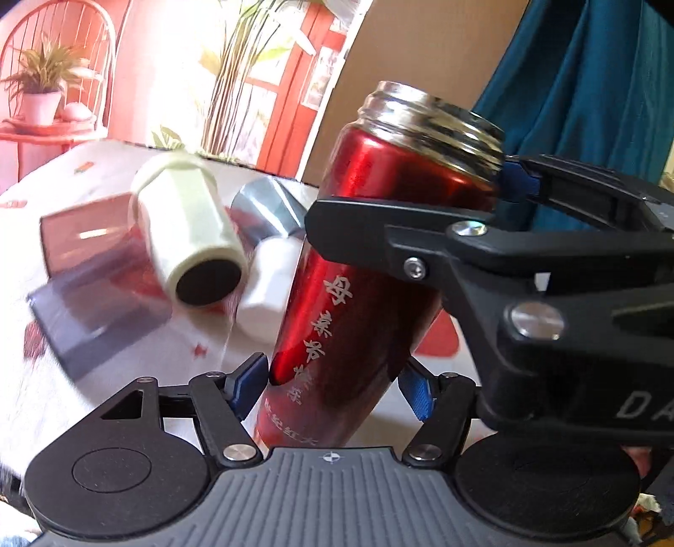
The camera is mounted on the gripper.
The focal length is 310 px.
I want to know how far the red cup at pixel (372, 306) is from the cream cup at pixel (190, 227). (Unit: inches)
6.5

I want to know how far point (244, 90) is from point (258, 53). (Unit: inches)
3.5

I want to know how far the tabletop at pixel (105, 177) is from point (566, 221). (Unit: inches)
30.4

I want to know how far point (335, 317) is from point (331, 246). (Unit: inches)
1.0

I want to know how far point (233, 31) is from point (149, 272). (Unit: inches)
22.9

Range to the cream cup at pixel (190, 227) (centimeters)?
20.6

